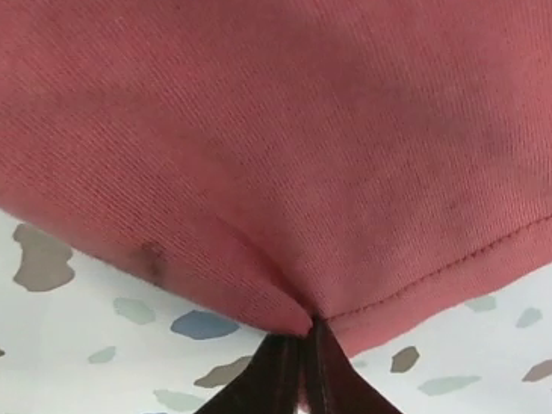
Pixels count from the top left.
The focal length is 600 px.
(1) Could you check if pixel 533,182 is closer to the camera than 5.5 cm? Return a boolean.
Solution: false
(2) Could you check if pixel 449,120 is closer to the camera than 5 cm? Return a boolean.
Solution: false
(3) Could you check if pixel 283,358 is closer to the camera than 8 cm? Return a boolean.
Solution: false
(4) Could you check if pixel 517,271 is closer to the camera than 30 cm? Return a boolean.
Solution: true
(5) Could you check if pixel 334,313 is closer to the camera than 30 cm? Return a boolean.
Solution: true
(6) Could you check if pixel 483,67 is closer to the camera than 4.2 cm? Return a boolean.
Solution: false
